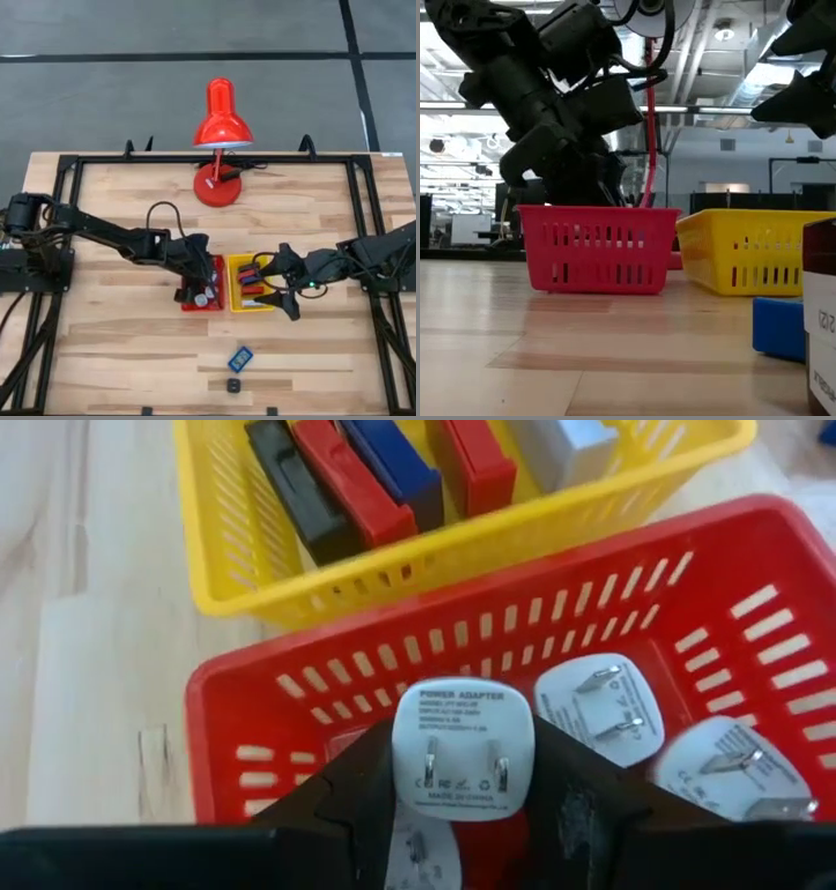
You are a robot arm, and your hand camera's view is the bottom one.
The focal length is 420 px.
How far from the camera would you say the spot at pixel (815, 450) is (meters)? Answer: It's about 0.170 m away.
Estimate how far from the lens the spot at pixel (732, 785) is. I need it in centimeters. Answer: 10.1 cm from the camera.
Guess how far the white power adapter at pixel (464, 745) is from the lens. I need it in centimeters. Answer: Depth: 8.9 cm.
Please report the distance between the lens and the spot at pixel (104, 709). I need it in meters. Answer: About 0.165 m.
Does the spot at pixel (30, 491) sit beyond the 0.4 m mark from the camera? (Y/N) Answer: N
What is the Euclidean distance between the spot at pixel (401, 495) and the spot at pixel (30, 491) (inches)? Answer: Somewhere around 8.0 in.
